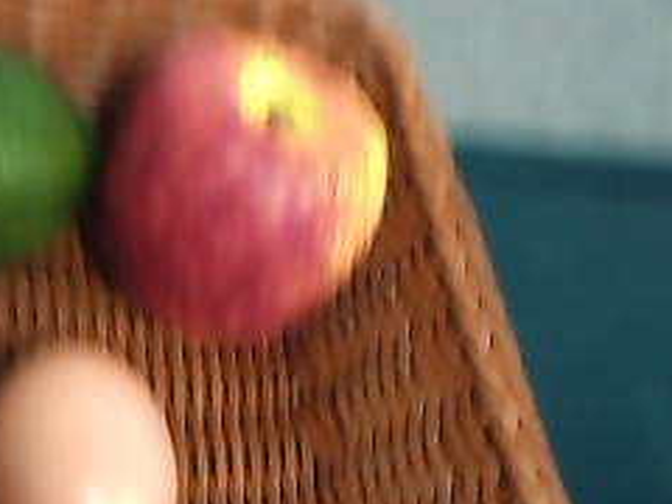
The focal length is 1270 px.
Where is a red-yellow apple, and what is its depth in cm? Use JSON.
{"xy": [245, 161], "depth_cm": 29.4}
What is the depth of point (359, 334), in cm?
34.1
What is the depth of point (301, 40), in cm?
36.3
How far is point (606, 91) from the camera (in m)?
0.49
